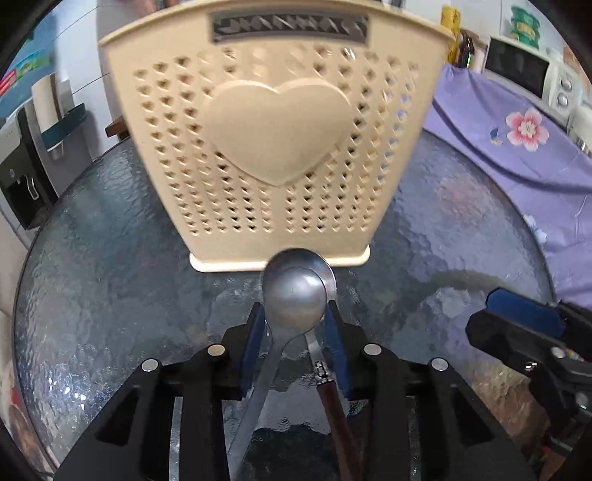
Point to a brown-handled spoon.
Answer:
(338, 411)

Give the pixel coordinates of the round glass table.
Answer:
[110,259]

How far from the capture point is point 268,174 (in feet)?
0.315

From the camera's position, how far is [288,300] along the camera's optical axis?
124mm

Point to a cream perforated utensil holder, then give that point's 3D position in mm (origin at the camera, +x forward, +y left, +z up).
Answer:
(273, 130), at (79, 8, 46)

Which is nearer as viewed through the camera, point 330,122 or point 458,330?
point 330,122

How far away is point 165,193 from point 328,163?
0.081 meters

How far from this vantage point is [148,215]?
192mm

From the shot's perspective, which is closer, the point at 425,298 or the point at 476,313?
the point at 476,313

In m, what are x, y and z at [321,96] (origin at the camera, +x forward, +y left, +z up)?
(0.068, -0.009, 0.055)

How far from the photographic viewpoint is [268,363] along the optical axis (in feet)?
0.380

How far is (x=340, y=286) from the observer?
0.151 m

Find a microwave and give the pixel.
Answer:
(525,70)

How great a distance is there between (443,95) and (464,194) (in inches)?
23.36

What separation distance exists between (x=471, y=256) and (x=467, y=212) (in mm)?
78

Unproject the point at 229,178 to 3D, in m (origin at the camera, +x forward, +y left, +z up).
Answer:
(0.099, 0.031, 0.033)

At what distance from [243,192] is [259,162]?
0.020 metres

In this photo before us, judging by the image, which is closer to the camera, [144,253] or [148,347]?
[148,347]

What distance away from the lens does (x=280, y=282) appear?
12.7 centimetres

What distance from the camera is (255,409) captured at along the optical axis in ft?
0.326

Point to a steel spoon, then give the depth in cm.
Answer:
[292, 296], 12.4 cm

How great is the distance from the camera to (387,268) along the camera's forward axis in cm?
16.2
